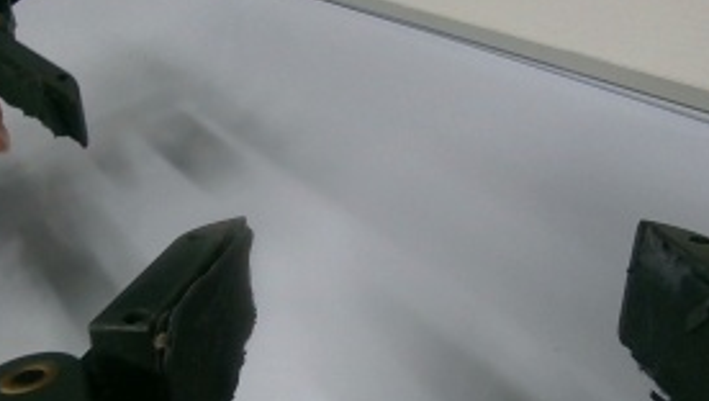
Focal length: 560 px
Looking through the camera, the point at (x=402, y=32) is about 10.0 inches away.
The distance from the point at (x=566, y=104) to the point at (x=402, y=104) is 2.5 inches.
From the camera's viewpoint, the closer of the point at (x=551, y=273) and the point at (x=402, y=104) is the point at (x=551, y=273).
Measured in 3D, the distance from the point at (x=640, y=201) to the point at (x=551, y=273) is 1.4 inches.
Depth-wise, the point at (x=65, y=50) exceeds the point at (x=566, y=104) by 7.6 inches.
